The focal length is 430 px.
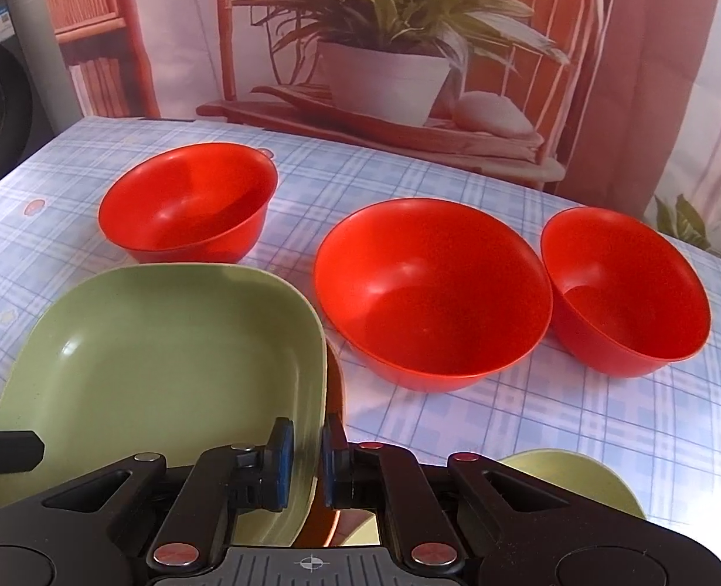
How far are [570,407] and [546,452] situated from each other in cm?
6.3

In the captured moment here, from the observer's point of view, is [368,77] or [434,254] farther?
[368,77]

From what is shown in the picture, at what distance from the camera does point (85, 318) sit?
17.9 centimetres

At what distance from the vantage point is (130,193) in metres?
0.28

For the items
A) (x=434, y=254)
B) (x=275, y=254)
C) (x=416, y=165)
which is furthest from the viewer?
(x=416, y=165)

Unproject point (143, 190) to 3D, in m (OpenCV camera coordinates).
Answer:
(-0.154, -0.077, 0.284)

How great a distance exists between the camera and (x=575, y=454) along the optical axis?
0.17m

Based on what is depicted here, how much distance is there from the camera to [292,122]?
53.0 cm

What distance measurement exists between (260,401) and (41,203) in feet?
1.16

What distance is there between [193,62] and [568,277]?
514 millimetres

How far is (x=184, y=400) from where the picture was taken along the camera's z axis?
0.17 m

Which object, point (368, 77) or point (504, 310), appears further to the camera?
point (368, 77)

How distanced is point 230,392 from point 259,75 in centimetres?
45.2

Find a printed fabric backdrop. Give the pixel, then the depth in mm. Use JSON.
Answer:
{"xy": [385, 31], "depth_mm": 404}

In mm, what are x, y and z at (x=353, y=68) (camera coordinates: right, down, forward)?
(-1, -251, 447)

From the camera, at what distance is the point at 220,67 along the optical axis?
497mm

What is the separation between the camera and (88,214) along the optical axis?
1.077 ft

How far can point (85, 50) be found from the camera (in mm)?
498
